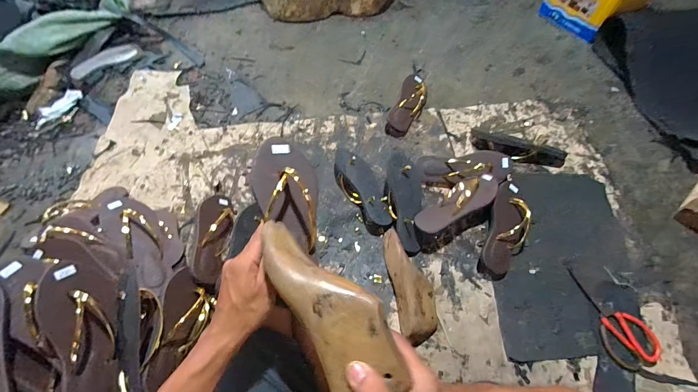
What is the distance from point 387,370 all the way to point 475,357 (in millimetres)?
438

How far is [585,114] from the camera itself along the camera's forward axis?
0.904 meters

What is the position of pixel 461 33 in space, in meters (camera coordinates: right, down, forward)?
(0.410, -0.590, 1.132)

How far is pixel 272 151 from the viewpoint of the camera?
1.415 ft

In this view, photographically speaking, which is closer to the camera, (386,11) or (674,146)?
(674,146)

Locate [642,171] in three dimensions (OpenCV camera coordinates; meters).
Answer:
(0.773, -0.064, 0.821)

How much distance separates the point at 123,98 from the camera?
1.008 m

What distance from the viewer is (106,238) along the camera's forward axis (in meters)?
0.619

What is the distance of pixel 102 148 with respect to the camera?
3.016 feet

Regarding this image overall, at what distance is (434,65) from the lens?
3.456ft

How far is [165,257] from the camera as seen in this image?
65.1cm

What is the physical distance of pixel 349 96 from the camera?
0.995 meters

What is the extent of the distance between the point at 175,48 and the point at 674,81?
5.306 ft

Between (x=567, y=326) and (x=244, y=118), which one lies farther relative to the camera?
(x=244, y=118)

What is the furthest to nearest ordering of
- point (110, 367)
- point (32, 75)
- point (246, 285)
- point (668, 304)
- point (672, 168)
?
point (32, 75)
point (672, 168)
point (668, 304)
point (110, 367)
point (246, 285)

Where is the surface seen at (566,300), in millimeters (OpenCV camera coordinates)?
(462, 222, 662)

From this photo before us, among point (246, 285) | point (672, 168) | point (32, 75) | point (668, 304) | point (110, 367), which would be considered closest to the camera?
point (246, 285)

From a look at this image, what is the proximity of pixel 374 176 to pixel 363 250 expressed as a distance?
214mm

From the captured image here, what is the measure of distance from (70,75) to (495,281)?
1436 mm

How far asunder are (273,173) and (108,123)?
0.864 m

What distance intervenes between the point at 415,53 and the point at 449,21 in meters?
0.232

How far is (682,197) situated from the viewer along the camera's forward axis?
0.764 metres

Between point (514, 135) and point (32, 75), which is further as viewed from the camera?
point (32, 75)
